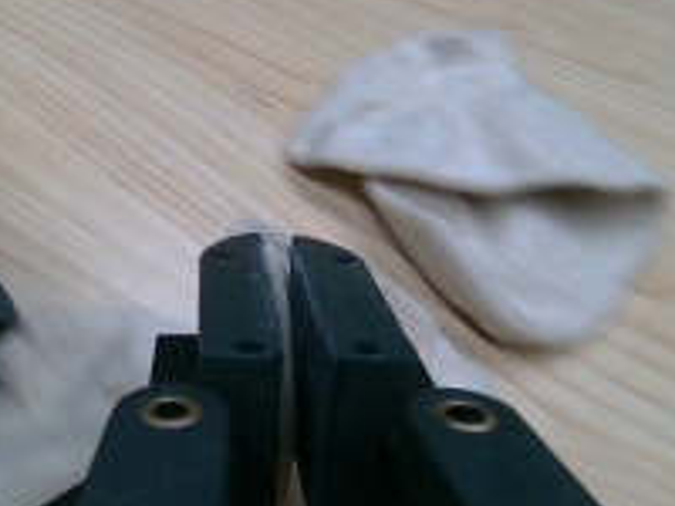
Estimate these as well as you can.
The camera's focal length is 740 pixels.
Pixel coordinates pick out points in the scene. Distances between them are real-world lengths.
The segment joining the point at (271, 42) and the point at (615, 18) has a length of 14.9 centimeters.
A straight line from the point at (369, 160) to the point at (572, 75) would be 11.9 centimeters long.
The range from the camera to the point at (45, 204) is 19.5 centimeters.
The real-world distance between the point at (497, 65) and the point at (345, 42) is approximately 6.2 centimeters.
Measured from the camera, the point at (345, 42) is 28.0 centimeters away.
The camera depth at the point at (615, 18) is 32.6 centimeters.
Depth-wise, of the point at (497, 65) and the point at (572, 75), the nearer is the point at (497, 65).
